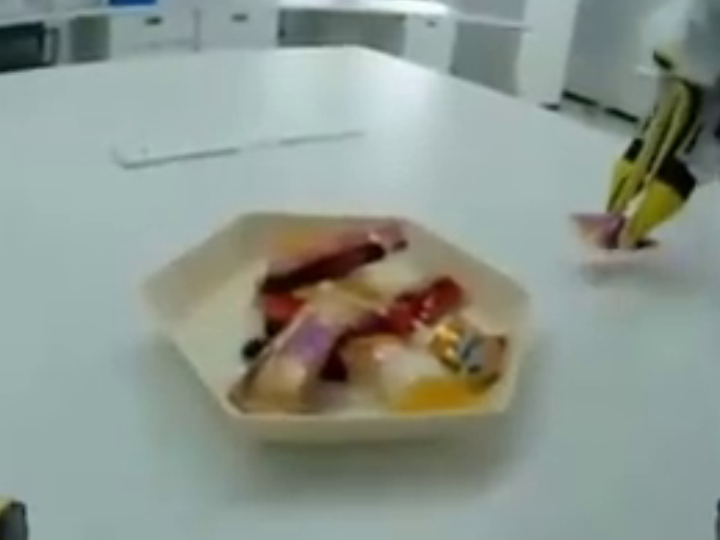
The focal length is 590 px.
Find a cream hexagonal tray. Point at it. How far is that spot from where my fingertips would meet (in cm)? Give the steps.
Where the fingertips would meet: pixel (355, 483), depth ≈ 12.4 cm
Cream hexagonal tray: pixel (206, 292), depth ≈ 33.7 cm
Forward = object depth - fingertip depth = 33.7 - 12.4 = 21.3 cm
Right of the fingertips ≈ -9.2 cm
Down from the fingertips ≈ -3.0 cm
Total distance = √(forward² + right² + down²) = √(21.3² + (-9.2)² + (-3.0)²) = 23.4 cm
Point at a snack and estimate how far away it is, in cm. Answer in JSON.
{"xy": [283, 375], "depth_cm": 25.8}
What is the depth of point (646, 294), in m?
0.421
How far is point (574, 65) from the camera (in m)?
4.909
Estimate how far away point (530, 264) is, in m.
0.447
